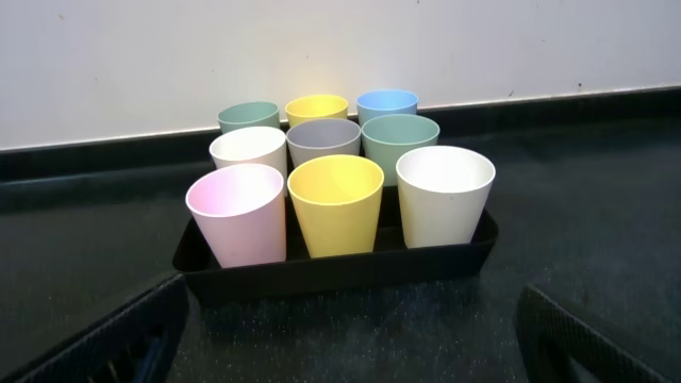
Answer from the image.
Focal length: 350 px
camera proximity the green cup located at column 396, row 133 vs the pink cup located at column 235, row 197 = pink cup
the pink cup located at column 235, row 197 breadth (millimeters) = 64
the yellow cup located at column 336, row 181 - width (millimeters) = 63
